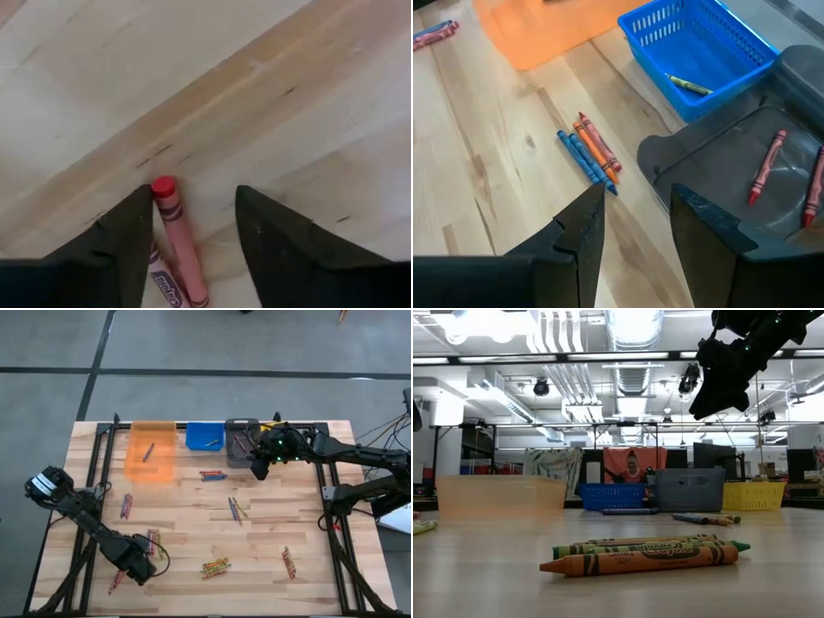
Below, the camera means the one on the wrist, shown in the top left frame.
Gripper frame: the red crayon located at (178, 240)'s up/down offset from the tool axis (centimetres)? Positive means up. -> -1.6
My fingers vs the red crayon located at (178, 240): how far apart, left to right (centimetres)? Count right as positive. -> -0.6
